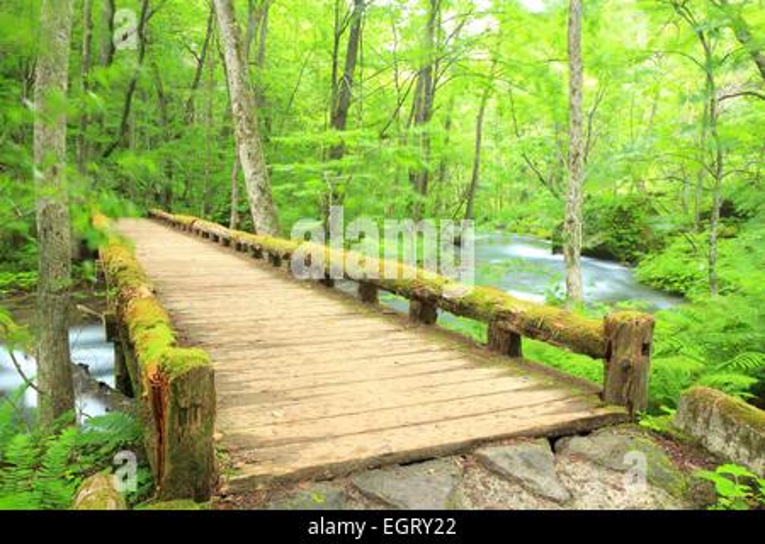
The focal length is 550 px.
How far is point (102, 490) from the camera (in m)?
2.553
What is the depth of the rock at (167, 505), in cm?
263.4
